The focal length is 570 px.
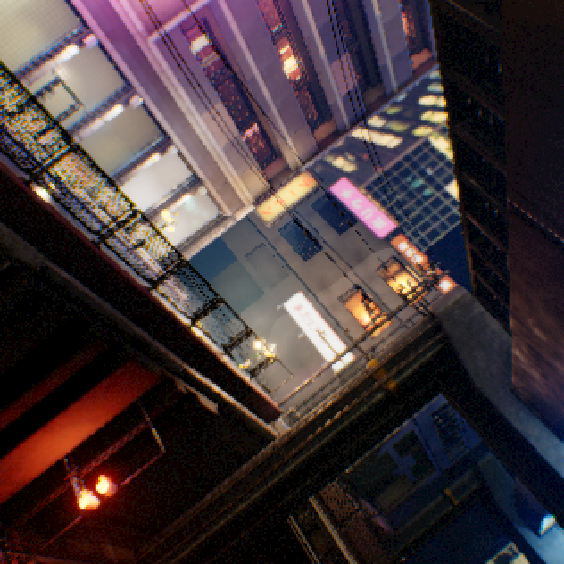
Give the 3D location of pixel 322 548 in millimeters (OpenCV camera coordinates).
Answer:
(1611, 10575, 22927)

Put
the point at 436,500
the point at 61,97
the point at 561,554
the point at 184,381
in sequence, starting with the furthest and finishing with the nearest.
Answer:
the point at 436,500, the point at 561,554, the point at 61,97, the point at 184,381

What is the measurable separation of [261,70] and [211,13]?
11.5ft

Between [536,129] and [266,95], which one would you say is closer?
[536,129]

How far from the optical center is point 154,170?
1293 inches

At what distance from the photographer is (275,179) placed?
29.4 m

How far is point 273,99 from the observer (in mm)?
25608

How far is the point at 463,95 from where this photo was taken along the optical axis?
12.8 m

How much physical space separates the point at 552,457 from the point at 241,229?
94.3ft

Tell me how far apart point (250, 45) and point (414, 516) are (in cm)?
3506

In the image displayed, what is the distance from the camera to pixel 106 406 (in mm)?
14847

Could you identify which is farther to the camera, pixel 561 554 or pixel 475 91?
pixel 561 554

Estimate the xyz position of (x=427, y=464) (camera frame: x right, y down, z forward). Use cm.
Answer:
(1153, 1441, 4529)

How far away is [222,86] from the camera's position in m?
25.7

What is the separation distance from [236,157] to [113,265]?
14557 mm

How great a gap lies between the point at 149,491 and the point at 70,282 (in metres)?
11.2

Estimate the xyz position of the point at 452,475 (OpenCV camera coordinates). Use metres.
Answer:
(20.65, 23.33, 69.24)

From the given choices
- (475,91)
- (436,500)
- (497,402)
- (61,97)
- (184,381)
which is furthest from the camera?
(436,500)

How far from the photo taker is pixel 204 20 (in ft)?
75.8

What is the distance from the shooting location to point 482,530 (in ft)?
242

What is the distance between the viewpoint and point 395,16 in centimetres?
2617

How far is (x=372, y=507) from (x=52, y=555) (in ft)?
92.3

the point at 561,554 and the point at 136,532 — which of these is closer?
the point at 136,532
